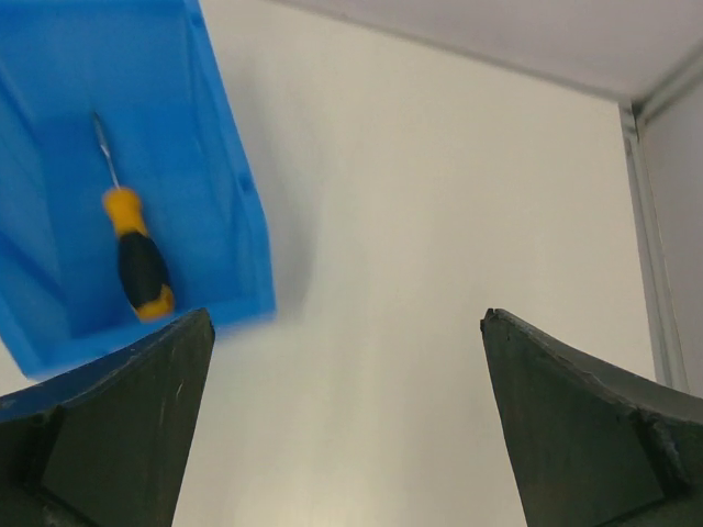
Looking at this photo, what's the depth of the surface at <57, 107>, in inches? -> Approximately 14.8 inches
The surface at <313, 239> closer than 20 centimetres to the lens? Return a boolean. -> False
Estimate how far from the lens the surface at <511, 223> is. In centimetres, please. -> Approximately 46.2 centimetres
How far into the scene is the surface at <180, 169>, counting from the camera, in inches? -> Approximately 15.8 inches
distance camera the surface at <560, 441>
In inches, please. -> Approximately 3.7 inches
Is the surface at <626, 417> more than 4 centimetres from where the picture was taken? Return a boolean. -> True
